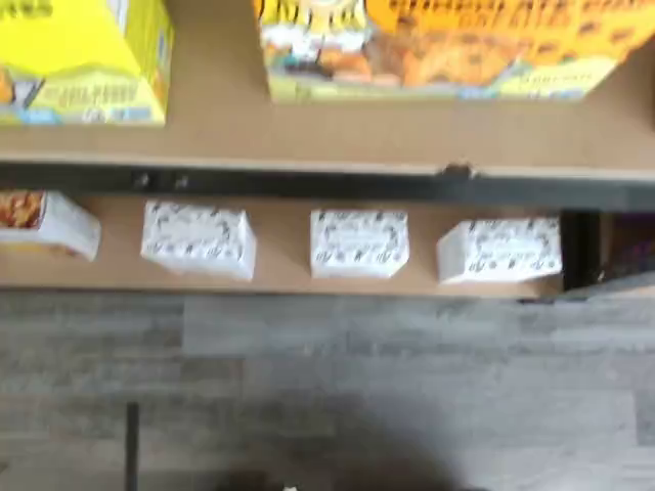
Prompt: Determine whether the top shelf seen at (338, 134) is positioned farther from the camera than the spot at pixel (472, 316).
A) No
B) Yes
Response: A

